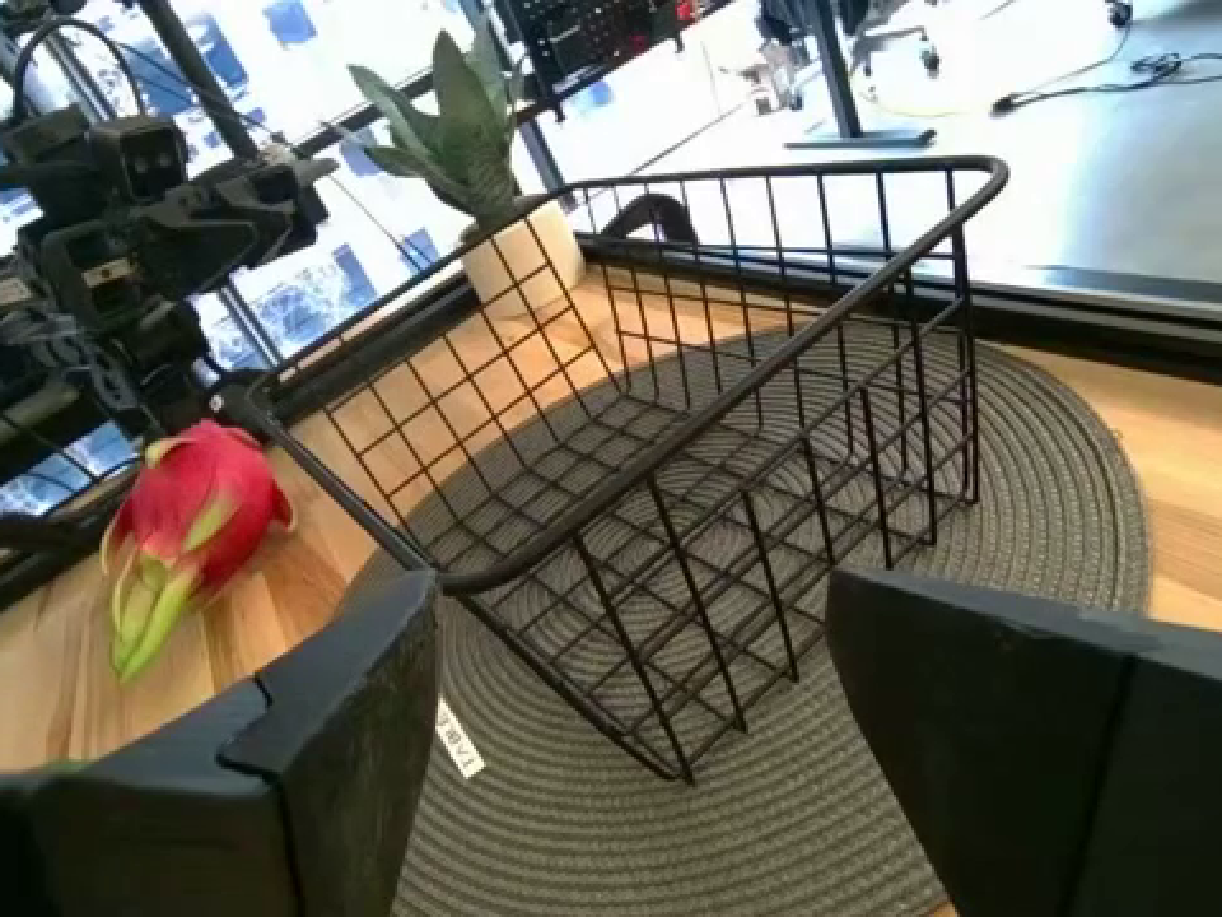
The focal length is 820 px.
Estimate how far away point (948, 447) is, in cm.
35.4
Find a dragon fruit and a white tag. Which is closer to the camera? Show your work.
Dragon fruit: at (204, 505), depth ≈ 50.8 cm
White tag: at (464, 755), depth ≈ 33.0 cm
Comparison: 33.0 < 50.8
Closer: white tag
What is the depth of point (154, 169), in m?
0.551
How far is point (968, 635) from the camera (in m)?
0.076
